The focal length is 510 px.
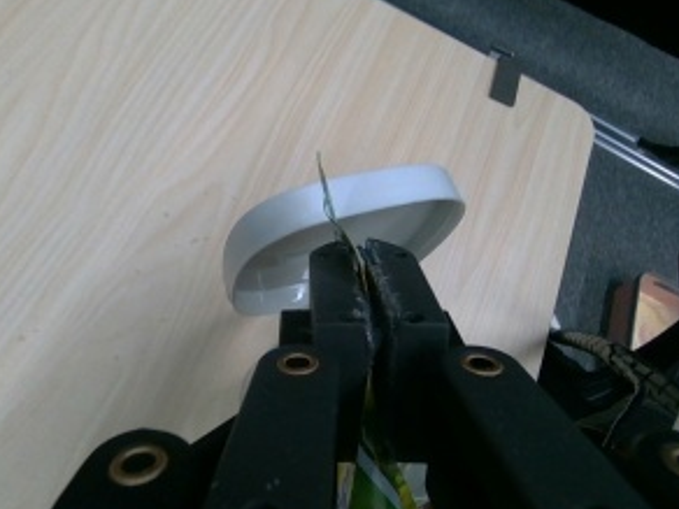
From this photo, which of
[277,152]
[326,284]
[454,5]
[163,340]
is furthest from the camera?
[454,5]

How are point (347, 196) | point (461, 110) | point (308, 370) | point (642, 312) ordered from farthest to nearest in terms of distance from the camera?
1. point (642, 312)
2. point (461, 110)
3. point (347, 196)
4. point (308, 370)

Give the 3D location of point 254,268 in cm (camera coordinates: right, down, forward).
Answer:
(-2.6, 0.4, 15.2)

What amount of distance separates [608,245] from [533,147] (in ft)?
3.13

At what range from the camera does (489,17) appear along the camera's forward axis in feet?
4.54

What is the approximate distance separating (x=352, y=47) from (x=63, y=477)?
0.34 metres

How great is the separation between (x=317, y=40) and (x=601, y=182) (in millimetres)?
1122

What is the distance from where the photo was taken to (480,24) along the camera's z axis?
1.37 metres

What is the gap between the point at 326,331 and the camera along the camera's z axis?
0.08m

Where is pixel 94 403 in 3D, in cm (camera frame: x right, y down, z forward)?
(-12.8, 7.8, 25.7)

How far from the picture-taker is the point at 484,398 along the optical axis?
0.215ft

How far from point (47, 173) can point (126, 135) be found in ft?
0.17

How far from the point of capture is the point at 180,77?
1.109 feet

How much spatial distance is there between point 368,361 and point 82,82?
1.045 ft

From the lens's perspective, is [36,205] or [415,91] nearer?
[36,205]

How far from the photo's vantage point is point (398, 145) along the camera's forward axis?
0.36 metres

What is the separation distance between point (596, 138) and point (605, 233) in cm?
26.5

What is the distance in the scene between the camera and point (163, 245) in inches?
11.63

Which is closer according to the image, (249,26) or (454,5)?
(249,26)

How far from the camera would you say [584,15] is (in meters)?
1.49

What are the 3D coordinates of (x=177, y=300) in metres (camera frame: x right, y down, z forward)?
(-0.093, 0.027, 0.286)

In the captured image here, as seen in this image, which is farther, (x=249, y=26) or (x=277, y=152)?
(x=249, y=26)

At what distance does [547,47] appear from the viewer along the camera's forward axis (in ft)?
4.60
